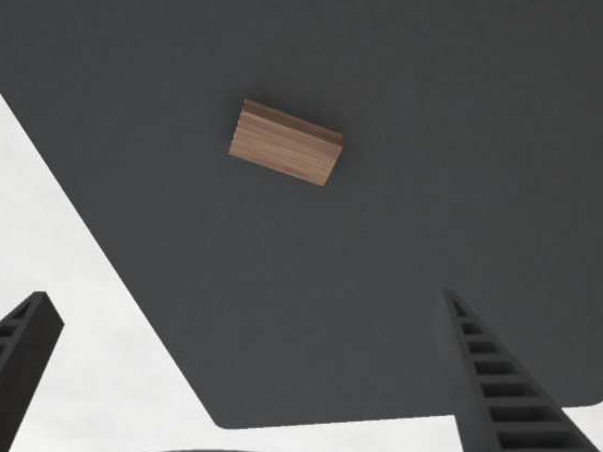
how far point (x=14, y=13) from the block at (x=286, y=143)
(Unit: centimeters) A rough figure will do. A straight line from point (x=14, y=13) to the block at (x=286, y=143) would be 13 cm long.
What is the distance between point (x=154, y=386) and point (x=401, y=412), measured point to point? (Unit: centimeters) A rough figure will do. The 3D distance between point (x=154, y=386) and point (x=401, y=412) comes to 22 cm.
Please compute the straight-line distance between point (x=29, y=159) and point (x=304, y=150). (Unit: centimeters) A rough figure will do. Going straight from point (x=29, y=159) to point (x=304, y=150) covers 15 cm.
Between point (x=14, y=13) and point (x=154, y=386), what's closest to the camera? Between point (x=14, y=13) and point (x=154, y=386), the lens is nearest to point (x=14, y=13).
